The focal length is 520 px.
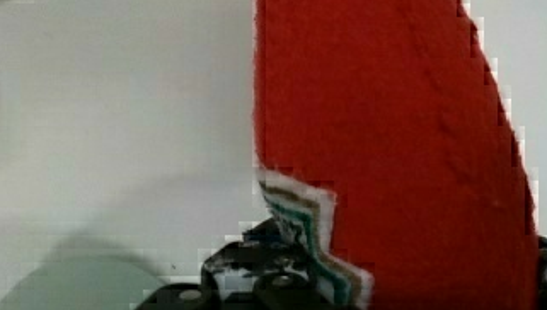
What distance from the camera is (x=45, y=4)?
0.28 m

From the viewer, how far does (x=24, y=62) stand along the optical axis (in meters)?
0.28

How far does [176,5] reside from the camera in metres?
0.28

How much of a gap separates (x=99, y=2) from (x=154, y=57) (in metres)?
0.04

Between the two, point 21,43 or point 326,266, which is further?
point 21,43

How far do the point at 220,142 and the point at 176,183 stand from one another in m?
0.03

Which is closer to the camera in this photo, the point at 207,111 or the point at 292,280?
the point at 292,280

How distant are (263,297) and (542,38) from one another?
0.763 feet

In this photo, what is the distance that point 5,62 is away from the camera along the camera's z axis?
283 millimetres

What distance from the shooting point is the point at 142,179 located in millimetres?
282

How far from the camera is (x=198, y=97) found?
27.9 centimetres

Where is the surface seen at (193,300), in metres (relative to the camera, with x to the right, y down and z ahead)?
(-0.015, 0.028, 0.102)

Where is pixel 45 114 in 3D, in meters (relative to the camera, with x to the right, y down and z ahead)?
(-0.122, -0.022, 0.284)

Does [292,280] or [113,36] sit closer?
[292,280]

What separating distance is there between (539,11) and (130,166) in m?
0.23

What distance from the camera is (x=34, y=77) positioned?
0.929 ft

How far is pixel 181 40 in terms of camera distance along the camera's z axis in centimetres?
27.8

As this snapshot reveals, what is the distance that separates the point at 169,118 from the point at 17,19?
9.7 centimetres

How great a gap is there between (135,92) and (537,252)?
212mm

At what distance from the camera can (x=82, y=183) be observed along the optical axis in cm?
28.4

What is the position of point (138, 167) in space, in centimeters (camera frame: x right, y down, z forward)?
(-7.2, 0.7, 28.2)
